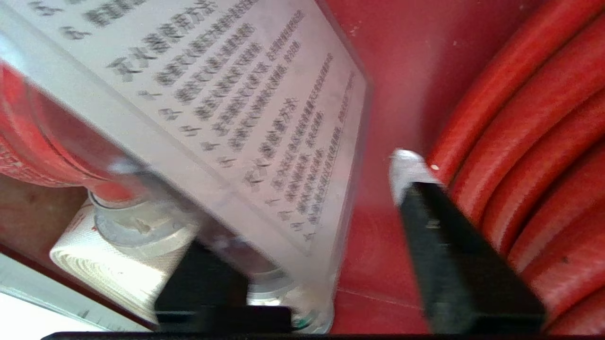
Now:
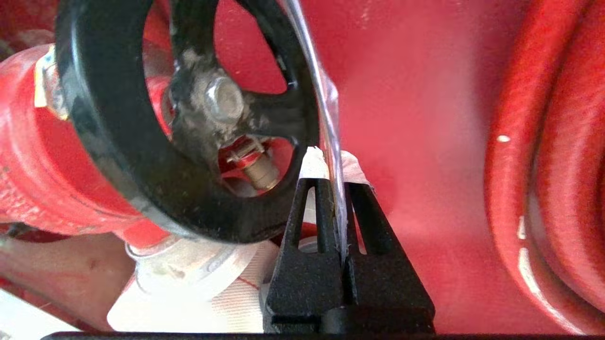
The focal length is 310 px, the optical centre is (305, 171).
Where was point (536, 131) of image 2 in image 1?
[457, 168]
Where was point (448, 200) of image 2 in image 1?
[382, 190]
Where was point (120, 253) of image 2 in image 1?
[63, 191]
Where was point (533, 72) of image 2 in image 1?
[465, 129]
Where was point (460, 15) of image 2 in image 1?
[427, 59]
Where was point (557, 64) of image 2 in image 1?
[481, 129]
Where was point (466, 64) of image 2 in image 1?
[422, 96]
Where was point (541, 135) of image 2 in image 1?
[459, 172]
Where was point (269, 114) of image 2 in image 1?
moved
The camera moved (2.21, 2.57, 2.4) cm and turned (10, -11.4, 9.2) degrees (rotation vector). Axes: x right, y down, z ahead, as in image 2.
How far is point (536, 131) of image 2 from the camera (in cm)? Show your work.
Same point in image 1: (457, 168)
Lens distortion: small
Corrected for the turn = (457, 168) rotated by (-10, 11.4, -9.2) degrees = (546, 192)
Disparity in y = 192 - 131 = 61 px
Pixels from centre = 192 - 171 = 21 px
Depth = (focal length * move down - pixels from centre * move ahead) / disparity = (310 * 2.57 - 21 * 2.4) / 61 = (796.7 - 50.4) / 61 = 746.3 / 61 = 12.2 cm
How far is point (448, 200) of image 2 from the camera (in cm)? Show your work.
Same point in image 1: (382, 190)
Lens distortion: small
Corrected for the turn = (382, 190) rotated by (-10, 11.4, -9.2) degrees = (461, 230)
Disparity in y = 230 - 200 = 30 px
Pixels from centre = 230 - 171 = 59 px
Depth = (focal length * move down - pixels from centre * move ahead) / disparity = (310 * 2.57 - 59 * 2.4) / 30 = (796.7 - 141.6) / 30 = 655.1 / 30 = 21.8 cm
